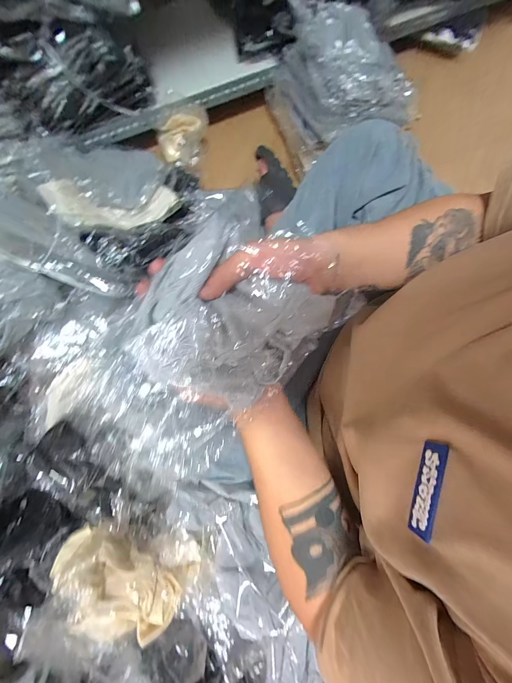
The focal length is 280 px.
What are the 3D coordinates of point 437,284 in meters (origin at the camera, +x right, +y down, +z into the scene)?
(0.183, -0.058, 0.282)

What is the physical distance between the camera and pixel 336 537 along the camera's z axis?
269mm

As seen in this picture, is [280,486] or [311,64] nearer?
[280,486]

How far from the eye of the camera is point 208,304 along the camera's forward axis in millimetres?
249

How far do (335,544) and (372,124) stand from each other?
0.568 m

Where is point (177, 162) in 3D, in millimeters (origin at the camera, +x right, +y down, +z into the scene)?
(-185, -420, 660)

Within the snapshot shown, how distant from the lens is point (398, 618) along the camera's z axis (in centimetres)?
19.1

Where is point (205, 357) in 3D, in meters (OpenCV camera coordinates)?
(-0.044, 0.014, 0.245)

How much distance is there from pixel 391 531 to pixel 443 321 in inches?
7.12

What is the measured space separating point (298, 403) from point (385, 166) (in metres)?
0.366

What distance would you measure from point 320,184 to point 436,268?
0.833 ft

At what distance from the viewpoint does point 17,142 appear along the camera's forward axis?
1.902 ft

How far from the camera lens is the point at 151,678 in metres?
0.363

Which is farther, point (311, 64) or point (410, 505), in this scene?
point (311, 64)

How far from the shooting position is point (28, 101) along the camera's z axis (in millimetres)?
558

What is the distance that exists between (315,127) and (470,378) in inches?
24.18

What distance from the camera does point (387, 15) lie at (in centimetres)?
64.1

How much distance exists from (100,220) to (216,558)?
609 millimetres

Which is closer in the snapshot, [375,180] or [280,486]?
[280,486]

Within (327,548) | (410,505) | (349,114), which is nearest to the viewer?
(410,505)

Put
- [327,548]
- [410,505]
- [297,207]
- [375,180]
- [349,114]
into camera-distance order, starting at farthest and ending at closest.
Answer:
[349,114]
[297,207]
[375,180]
[327,548]
[410,505]

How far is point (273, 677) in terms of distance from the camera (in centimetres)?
35.9

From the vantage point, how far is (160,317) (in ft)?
0.796
